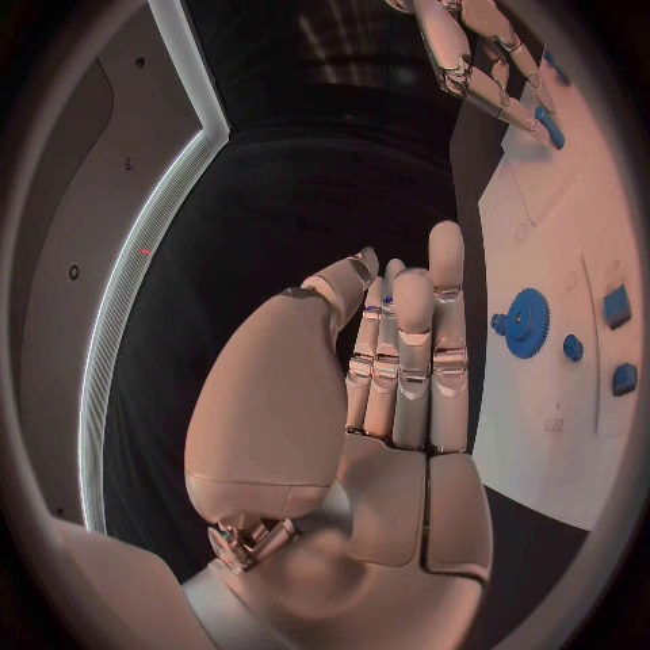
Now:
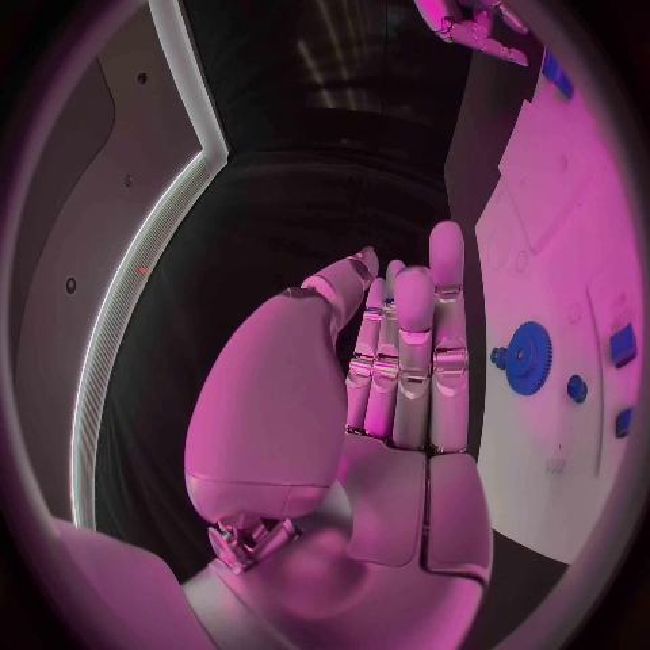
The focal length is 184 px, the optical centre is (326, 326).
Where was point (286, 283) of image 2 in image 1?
[291, 257]
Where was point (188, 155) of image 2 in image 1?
[189, 134]
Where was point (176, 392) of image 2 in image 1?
[183, 368]
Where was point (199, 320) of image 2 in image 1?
[204, 296]
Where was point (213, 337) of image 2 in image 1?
[218, 313]
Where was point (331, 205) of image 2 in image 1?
[335, 180]
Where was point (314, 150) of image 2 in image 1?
[317, 126]
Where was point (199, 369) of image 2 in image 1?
[205, 344]
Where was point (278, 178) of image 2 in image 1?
[281, 154]
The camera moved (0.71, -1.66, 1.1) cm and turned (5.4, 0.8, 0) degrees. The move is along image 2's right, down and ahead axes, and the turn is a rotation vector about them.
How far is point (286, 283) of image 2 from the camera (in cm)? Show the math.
Same point in image 1: (291, 257)
Lens distortion: too large to triangulate
Depth by eye ≈ 65.7 cm
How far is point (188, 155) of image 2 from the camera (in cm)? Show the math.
Same point in image 1: (189, 134)
Lens distortion: too large to triangulate
Depth by eye ≈ 79.6 cm
